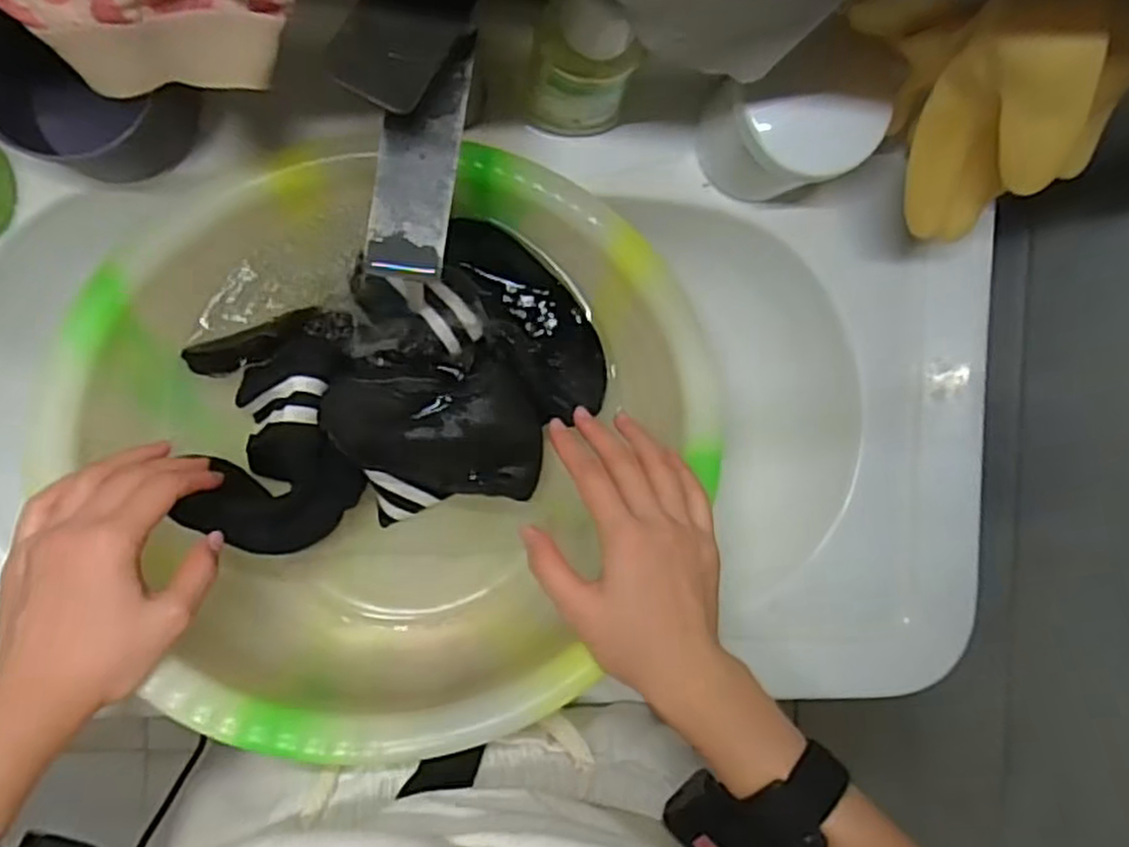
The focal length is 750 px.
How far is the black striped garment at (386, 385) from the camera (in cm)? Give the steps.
Edges: (170, 516), (591, 322)
Actual size ≈ 30.7 cm
Apparent size = √((591 − 170)² + (516 − 322)²) = 464 px
Distance from the camera = focal length × actual size / apparent size = 750 × 30.7 / 464 = 49.6 cm
